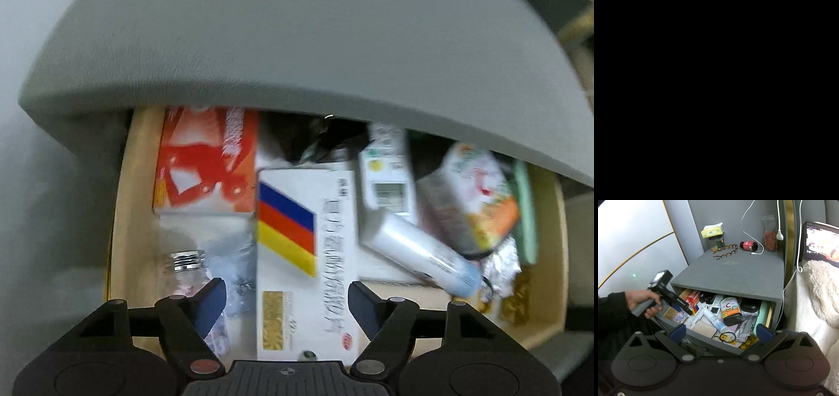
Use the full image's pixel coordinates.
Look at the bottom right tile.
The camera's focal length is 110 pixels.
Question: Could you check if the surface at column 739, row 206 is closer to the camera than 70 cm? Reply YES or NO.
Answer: YES.

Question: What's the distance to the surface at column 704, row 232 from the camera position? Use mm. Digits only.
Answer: 551

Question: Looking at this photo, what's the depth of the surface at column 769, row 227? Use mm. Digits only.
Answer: 431

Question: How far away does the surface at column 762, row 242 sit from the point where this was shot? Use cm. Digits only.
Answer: 54.9

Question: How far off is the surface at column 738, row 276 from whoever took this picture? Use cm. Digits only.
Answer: 38.6

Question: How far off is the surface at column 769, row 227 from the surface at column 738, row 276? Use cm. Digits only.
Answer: 32.3

